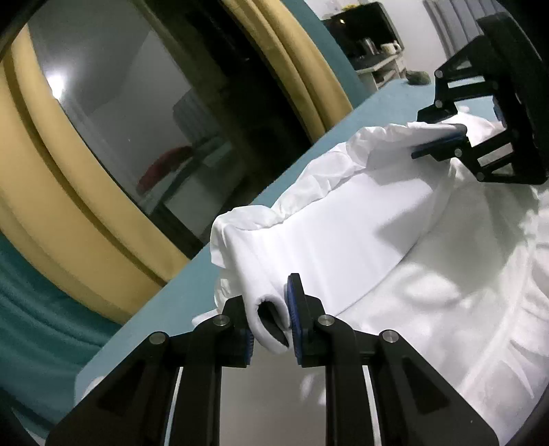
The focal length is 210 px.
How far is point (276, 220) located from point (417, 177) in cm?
11.4

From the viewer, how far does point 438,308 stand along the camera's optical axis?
0.108 meters

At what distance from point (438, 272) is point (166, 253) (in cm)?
37.8

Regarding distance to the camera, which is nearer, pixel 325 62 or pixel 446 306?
pixel 446 306

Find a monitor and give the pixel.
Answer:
(363,24)

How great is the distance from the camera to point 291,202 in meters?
0.150

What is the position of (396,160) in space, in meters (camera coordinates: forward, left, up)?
(0.134, -0.092, 0.048)

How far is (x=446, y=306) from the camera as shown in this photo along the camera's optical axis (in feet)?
0.344

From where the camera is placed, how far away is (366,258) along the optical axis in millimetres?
130

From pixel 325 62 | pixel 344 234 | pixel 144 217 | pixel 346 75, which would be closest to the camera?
pixel 344 234

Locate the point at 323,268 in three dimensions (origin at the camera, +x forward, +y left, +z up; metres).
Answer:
(0.129, -0.032, -0.028)

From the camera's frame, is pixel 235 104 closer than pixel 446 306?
No

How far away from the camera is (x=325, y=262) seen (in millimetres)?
130

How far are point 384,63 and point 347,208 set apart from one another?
4.136ft

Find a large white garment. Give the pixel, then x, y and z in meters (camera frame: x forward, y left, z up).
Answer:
(343,233), at (0.138, -0.048, -0.006)

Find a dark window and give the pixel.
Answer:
(137,113)

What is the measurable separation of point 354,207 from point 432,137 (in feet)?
0.265

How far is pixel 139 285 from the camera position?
0.330 meters

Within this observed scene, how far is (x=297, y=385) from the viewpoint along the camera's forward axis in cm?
12.8

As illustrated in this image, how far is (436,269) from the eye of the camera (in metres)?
0.122
